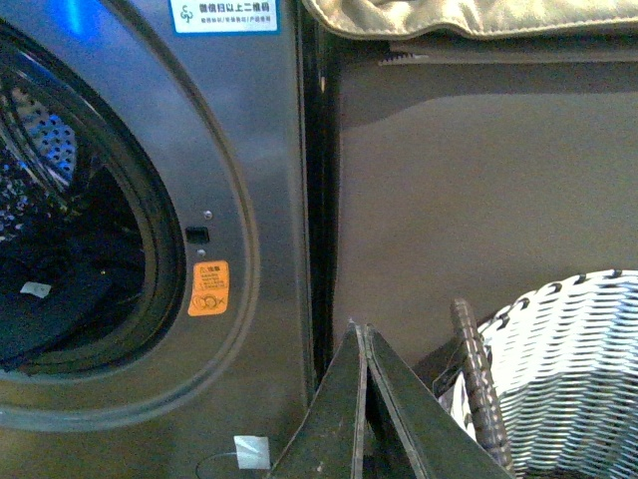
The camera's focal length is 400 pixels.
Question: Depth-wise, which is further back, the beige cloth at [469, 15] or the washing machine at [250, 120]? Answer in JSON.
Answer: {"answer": "washing machine"}

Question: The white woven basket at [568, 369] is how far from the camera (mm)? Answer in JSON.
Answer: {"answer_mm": 410}

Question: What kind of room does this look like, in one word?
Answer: Laundry

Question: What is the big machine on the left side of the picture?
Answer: A front-loading washing machine

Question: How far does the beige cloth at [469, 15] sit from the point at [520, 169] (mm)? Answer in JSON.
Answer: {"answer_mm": 124}

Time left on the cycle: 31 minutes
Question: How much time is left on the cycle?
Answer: There are 31 minutes left on the cycle.

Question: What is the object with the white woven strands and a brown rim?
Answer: It looks like a woven basket.

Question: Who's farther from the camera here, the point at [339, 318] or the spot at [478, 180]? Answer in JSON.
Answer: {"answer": "point at [339, 318]"}

